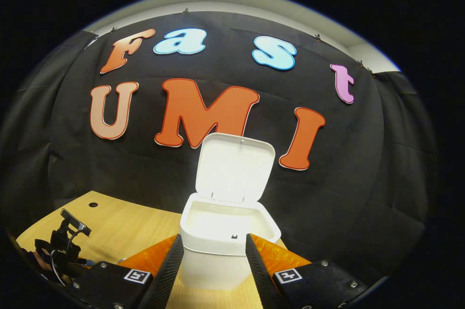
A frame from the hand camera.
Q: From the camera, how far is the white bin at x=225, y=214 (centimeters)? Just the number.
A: 41.7
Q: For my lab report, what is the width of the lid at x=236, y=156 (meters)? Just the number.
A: 0.187
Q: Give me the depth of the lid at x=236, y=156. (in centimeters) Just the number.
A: 36.3
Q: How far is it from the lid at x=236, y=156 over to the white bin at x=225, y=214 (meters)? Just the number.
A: 0.191
